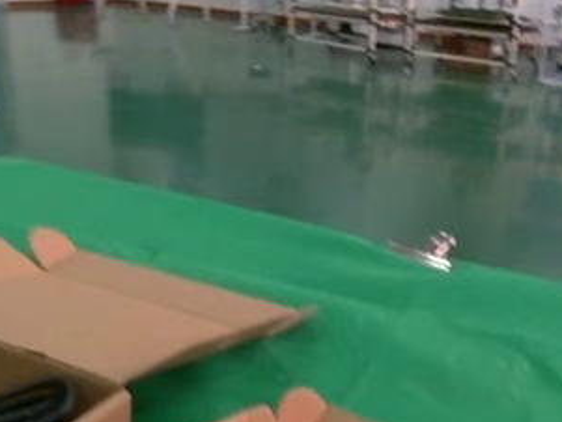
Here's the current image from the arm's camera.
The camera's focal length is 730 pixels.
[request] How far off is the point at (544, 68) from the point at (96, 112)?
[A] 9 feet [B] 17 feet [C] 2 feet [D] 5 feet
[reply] A
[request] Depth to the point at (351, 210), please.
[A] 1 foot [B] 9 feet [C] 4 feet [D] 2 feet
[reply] B
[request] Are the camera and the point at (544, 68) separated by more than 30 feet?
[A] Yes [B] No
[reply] B
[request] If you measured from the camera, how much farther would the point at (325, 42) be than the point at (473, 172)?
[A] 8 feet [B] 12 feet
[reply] A
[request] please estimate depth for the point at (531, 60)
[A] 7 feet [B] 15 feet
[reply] B
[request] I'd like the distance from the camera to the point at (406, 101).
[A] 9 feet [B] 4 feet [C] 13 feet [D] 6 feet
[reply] C
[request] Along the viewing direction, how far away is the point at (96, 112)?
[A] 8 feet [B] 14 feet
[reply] B
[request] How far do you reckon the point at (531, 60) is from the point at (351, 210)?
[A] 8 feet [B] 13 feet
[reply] A
